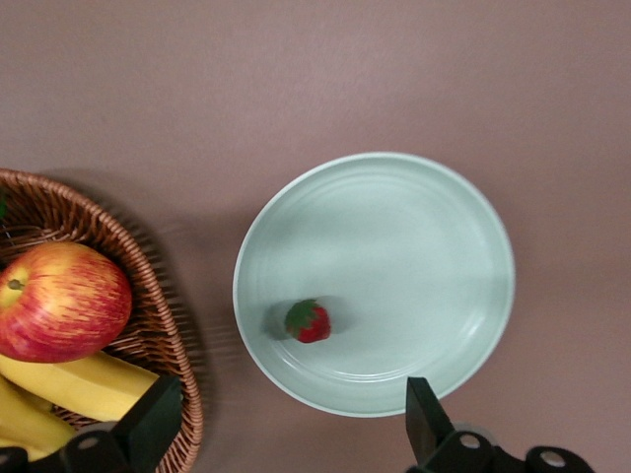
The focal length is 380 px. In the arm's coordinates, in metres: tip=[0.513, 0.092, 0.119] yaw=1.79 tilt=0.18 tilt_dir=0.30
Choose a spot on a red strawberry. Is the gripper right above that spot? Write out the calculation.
Red strawberry: at (308, 324)
Spot straight below the gripper: (301, 278)
Offset right in the image: about 0.005 m
Offset up in the image: about -0.025 m
Image right, in the arm's axes = (cos(yaw), sin(yaw)) = (cos(1.79), sin(1.79)) = (-0.217, 0.976)
Image up, in the arm's axes = (-sin(yaw), cos(yaw)) = (-0.976, -0.217)
Move = offset right * image right + offset up * image up = 0.005 * (-0.217, 0.976) + (-0.025) * (-0.976, -0.217) = (0.023, 0.010) m
Target = tip + move = (0.513, 0.092) + (0.023, 0.010) = (0.536, 0.102) m
Distance to move = sqrt(0.023^2 + 0.010^2) = 0.025 m
Lined up (within 0.02 m)? 0.025 >= 0.02, so no
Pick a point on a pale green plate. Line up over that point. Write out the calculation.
Pale green plate: at (382, 236)
Spot straight below the gripper: (301, 278)
Offset right in the image: about 0.060 m
Offset up in the image: about 0.032 m
Image right, in the arm's axes = (cos(yaw), sin(yaw)) = (cos(1.79), sin(1.79)) = (-0.217, 0.976)
Image up, in the arm's axes = (-sin(yaw), cos(yaw)) = (-0.976, -0.217)
Move = offset right * image right + offset up * image up = 0.060 * (-0.217, 0.976) + 0.032 * (-0.976, -0.217) = (-0.044, 0.052) m
Target = tip + move = (0.513, 0.092) + (-0.044, 0.052) = (0.469, 0.144) m
Distance to move = sqrt((-0.044)^2 + 0.052^2) = 0.068 m
Lined up already (within 0.02 m)? 0.068 >= 0.02, so no
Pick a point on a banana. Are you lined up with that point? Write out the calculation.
Banana: at (97, 386)
Spot straight below the gripper: (301, 278)
Offset right in the image: about -0.137 m
Offset up in the image: about -0.054 m
Image right, in the arm's axes = (cos(yaw), sin(yaw)) = (cos(1.79), sin(1.79)) = (-0.217, 0.976)
Image up, in the arm's axes = (-sin(yaw), cos(yaw)) = (-0.976, -0.217)
Move = offset right * image right + offset up * image up = -0.137 * (-0.217, 0.976) + (-0.054) * (-0.976, -0.217) = (0.082, -0.122) m
Target = tip + move = (0.513, 0.092) + (0.082, -0.122) = (0.595, -0.030) m
Distance to move = sqrt(0.082^2 + (-0.122)^2) = 0.147 m
Lined up (within 0.02 m)? 0.147 >= 0.02, so no
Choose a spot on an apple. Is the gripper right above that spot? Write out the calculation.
Apple: at (64, 295)
Spot straight below the gripper: (301, 278)
Offset right in the image: about -0.130 m
Offset up in the image: about 0.021 m (measured parallel to the ground, though from here the point appears below the landing spot)
Image right, in the arm's axes = (cos(yaw), sin(yaw)) = (cos(1.79), sin(1.79)) = (-0.217, 0.976)
Image up, in the arm's axes = (-sin(yaw), cos(yaw)) = (-0.976, -0.217)
Move = offset right * image right + offset up * image up = -0.130 * (-0.217, 0.976) + 0.021 * (-0.976, -0.217) = (0.008, -0.131) m
Target = tip + move = (0.513, 0.092) + (0.008, -0.131) = (0.521, -0.039) m
Distance to move = sqrt(0.008^2 + (-0.131)^2) = 0.131 m
Lined up (within 0.02 m)? 0.131 >= 0.02, so no
